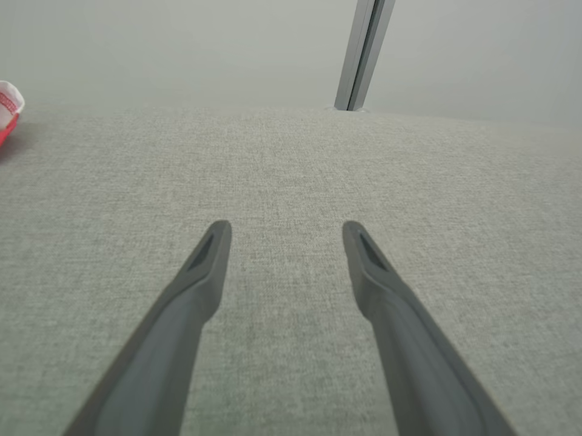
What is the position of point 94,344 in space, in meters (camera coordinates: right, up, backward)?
(-0.071, -0.046, -0.108)

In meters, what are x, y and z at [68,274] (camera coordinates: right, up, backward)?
(-0.095, -0.024, -0.127)

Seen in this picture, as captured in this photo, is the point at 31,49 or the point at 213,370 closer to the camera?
the point at 213,370

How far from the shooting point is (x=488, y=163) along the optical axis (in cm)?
24.0

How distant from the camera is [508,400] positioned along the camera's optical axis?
0.108 metres

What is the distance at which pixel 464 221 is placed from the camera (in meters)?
0.178

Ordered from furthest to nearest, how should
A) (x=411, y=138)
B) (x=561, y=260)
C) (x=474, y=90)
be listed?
(x=474, y=90)
(x=411, y=138)
(x=561, y=260)

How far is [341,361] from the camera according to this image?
0.369ft

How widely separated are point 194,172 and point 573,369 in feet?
0.702

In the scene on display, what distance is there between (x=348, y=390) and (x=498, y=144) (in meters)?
0.280

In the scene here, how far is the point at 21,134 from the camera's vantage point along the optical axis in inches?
8.01

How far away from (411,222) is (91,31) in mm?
577

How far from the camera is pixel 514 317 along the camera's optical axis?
13.3 cm

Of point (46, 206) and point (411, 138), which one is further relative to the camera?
point (411, 138)

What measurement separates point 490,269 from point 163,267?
0.162 metres

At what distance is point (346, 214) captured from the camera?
17.1 cm

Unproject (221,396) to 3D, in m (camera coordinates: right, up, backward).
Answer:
(-0.023, -0.061, -0.101)

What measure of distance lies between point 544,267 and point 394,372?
14.9 cm

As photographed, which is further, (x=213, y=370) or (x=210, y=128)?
(x=210, y=128)

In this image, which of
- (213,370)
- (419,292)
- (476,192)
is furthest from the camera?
(476,192)

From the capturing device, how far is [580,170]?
0.834 feet

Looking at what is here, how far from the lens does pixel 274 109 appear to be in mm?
273

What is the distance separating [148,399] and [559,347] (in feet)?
0.534
